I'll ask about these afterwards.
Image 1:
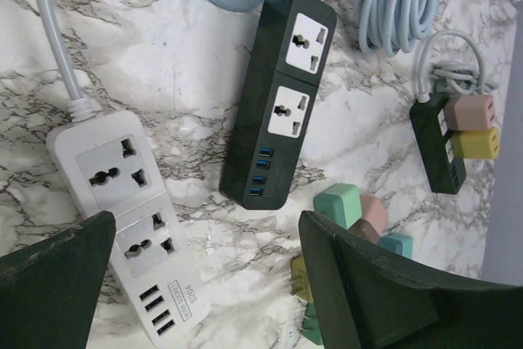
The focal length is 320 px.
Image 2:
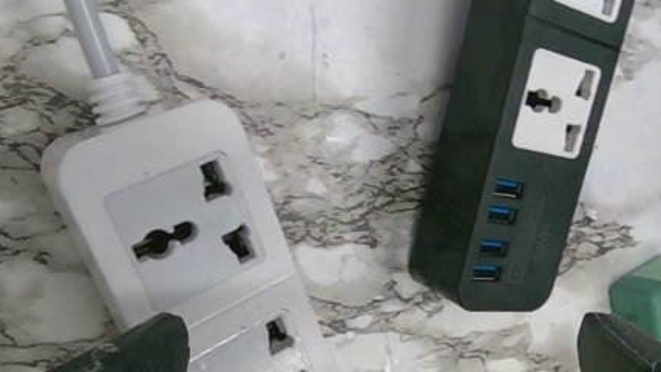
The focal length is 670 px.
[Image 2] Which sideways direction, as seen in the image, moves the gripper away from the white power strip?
right

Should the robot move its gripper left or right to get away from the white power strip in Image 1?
right

